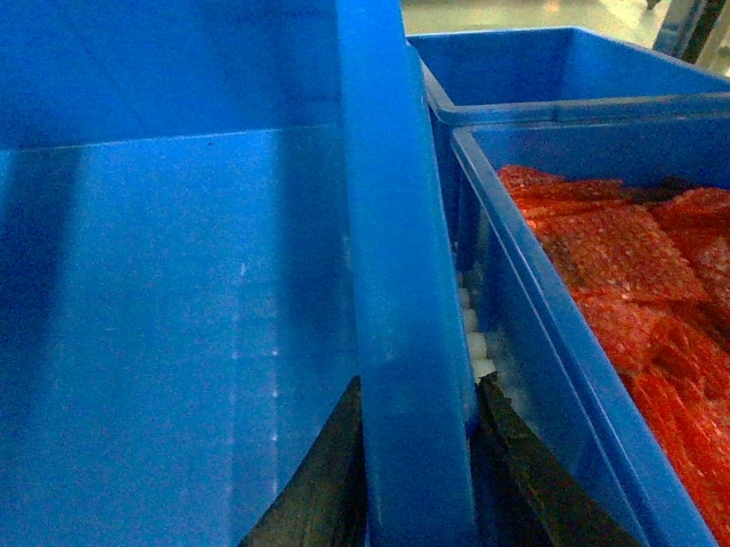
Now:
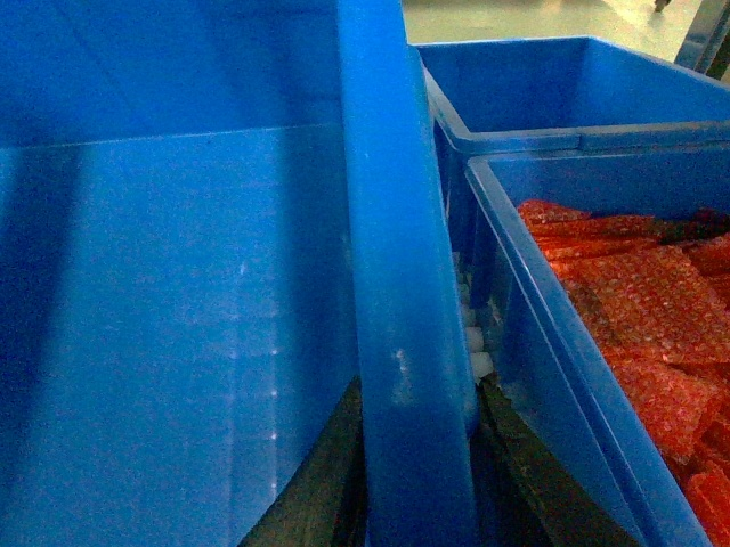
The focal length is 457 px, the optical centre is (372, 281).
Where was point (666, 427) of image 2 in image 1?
[621, 349]
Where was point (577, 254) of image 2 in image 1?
[551, 213]
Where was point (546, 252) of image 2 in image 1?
[524, 211]
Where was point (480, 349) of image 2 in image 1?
[467, 307]
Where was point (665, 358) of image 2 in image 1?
[624, 296]
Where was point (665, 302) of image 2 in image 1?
[627, 251]
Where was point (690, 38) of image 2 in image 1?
[666, 27]
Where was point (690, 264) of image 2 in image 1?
[652, 220]
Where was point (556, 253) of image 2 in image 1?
[532, 212]
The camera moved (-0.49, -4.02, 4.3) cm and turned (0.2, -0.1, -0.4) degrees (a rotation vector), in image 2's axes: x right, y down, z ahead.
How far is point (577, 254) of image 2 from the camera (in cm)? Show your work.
Match in image 1: (551, 213)
Lens distortion: small
Without the rotation = (551, 213) rotated by (-0.2, 0.1, 0.4) degrees = (552, 216)
Parallax in y = 216 - 254 = -38 px
Pixels from centre = 216 - 281 = -65 px
Depth = (focal length · move down - pixels from centre · move ahead) / parallax = (457 · (-4.02) - (-65) · 4.3) / (-38) = (-1837.14 - (-279.5)) / (-38) = -1557.64 / (-38) = 41.0 cm
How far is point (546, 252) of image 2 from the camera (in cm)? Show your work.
Match in image 1: (524, 211)
Lens distortion: small
Without the rotation = (524, 211) rotated by (-0.2, 0.1, 0.4) degrees = (525, 214)
Parallax in y = 214 - 252 = -38 px
Pixels from centre = 214 - 281 = -67 px
Depth = (focal length · move down - pixels from centre · move ahead) / parallax = (457 · (-4.02) - (-67) · 4.3) / (-38) = (-1837.14 - (-288.1)) / (-38) = -1549.04 / (-38) = 40.8 cm
